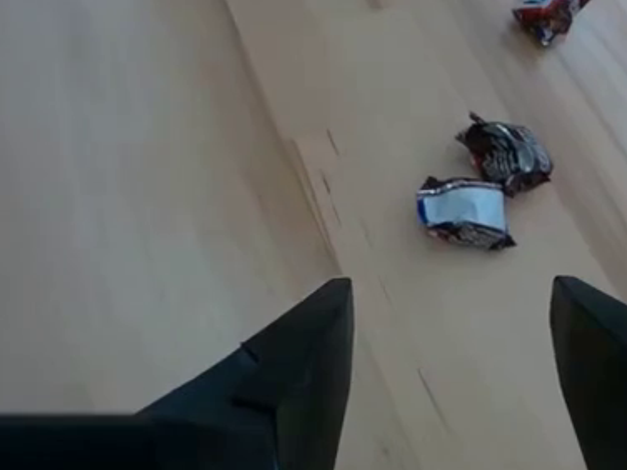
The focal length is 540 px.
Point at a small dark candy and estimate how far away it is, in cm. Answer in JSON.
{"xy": [511, 160], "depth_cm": 23.1}
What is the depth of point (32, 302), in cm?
18.7
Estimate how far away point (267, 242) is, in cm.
21.5
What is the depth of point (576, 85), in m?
0.292
